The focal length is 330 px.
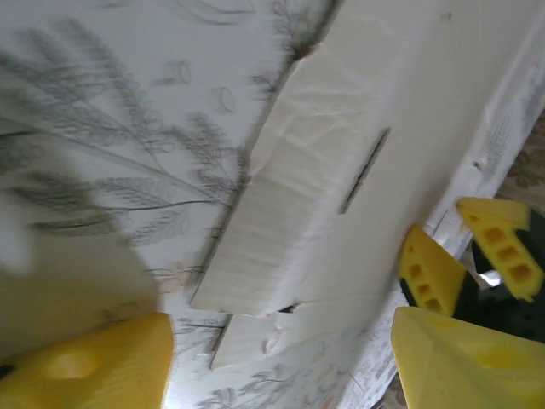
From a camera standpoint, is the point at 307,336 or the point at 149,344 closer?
the point at 149,344

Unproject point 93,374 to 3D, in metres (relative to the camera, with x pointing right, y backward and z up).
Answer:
(-0.034, -0.062, -0.032)

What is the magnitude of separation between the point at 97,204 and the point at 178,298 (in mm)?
40

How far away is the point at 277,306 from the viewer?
14.0 centimetres

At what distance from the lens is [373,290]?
233 millimetres

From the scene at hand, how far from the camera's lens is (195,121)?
0.075 m

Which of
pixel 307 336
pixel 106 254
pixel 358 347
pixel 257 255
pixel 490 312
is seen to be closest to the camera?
pixel 106 254

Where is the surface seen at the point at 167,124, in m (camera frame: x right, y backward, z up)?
(-0.023, -0.070, 0.017)

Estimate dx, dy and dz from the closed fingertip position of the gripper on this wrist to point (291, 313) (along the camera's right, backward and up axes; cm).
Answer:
(0.6, -6.0, -1.6)

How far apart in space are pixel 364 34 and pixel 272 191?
5.9 centimetres

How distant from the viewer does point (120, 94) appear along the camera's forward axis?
61 millimetres

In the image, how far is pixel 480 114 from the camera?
0.252 meters

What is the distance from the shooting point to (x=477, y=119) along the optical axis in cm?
25.1

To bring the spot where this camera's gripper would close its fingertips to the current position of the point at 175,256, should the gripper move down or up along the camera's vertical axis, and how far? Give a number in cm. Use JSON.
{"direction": "up", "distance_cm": 2.1}

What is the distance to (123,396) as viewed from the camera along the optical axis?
0.215ft

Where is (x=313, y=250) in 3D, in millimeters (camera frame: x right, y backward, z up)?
(17, -143, -19)

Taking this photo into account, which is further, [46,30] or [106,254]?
[106,254]

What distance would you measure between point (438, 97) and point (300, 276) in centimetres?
12.0

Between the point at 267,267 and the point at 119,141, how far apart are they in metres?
0.073

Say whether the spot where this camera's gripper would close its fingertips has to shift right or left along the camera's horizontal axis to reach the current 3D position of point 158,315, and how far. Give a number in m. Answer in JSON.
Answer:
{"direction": "left", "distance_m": 0.032}

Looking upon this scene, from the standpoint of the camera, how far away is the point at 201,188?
0.084m

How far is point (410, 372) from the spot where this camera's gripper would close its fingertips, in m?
0.035

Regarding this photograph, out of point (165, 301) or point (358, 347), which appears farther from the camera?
point (358, 347)

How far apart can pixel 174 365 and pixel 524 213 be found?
0.200 m

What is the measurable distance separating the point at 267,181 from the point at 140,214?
0.040 m

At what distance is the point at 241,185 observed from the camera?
94 mm

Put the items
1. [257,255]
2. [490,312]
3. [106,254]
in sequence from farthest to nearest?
[490,312], [257,255], [106,254]
